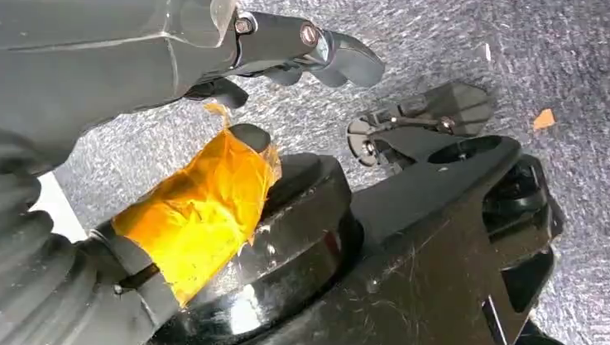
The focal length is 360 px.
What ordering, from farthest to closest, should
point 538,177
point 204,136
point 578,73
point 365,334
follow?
point 204,136 → point 578,73 → point 538,177 → point 365,334

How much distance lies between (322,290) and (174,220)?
57 millimetres

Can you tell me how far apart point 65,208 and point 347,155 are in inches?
28.53

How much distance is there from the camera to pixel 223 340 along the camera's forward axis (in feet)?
0.36

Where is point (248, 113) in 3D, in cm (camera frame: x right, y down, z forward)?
(-9.2, -9.6, 58.6)

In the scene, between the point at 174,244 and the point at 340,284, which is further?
the point at 340,284

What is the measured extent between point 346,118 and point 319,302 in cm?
42.6

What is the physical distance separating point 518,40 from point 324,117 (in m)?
0.26

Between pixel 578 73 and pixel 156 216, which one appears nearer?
pixel 156 216

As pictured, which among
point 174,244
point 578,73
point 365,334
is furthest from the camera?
point 578,73

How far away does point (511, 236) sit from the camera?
6.80 inches

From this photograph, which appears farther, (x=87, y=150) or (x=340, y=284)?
(x=87, y=150)

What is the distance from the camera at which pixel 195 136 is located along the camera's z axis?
62.2cm

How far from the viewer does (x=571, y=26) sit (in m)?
0.38

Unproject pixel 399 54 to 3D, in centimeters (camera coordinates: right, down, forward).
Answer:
(12.0, -15.1, 45.9)

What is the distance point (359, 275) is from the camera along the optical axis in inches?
4.90

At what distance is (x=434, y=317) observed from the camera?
139 millimetres

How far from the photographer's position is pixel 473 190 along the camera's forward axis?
0.533ft

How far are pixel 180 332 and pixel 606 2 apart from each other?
1.568ft

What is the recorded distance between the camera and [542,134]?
0.43 m

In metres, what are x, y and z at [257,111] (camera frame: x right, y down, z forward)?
(-0.076, -0.099, 0.577)

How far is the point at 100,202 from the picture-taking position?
0.82 meters

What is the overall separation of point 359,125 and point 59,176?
76.5cm
